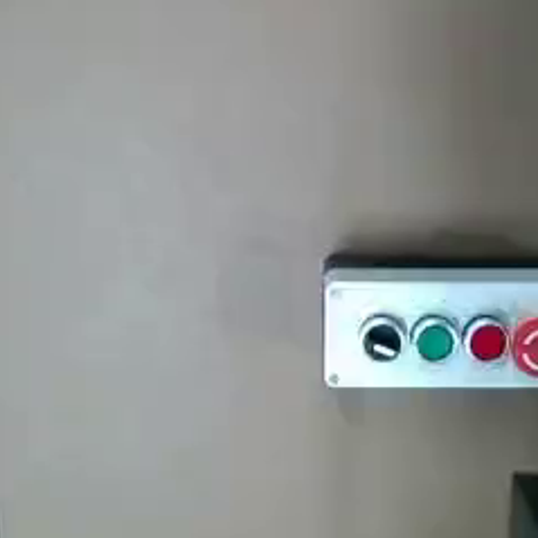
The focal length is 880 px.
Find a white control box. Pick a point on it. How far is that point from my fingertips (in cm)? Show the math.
Where the fingertips would meet: pixel (259, 487), depth ≈ 15.6 cm
White control box: pixel (408, 327), depth ≈ 55.6 cm
Forward = object depth - fingertip depth = 55.6 - 15.6 = 40.0 cm
Right of the fingertips ≈ 7.4 cm
Down from the fingertips ≈ 2.8 cm
Straight-line distance = sqrt(forward^2 + right^2 + down^2) = sqrt(40.0^2 + 7.4^2 + 2.8^2) = 40.8 cm
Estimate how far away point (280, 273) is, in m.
0.623
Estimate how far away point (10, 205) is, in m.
0.616
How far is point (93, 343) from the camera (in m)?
0.635
